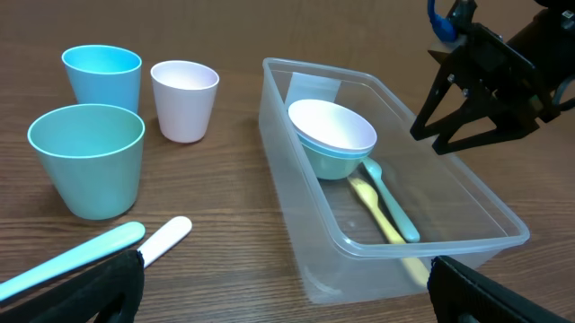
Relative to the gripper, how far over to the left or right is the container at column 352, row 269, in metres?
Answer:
right 0.045 metres
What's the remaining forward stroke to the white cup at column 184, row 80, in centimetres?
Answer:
approx. 30.8 centimetres
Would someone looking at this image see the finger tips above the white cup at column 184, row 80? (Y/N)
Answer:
N
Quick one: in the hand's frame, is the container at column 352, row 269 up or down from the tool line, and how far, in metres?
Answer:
down 0.083 metres
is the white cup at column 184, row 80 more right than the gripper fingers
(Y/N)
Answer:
N
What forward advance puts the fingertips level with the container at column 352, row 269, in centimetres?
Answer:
approx. 7.8 centimetres
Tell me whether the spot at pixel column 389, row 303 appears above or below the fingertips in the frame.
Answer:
below
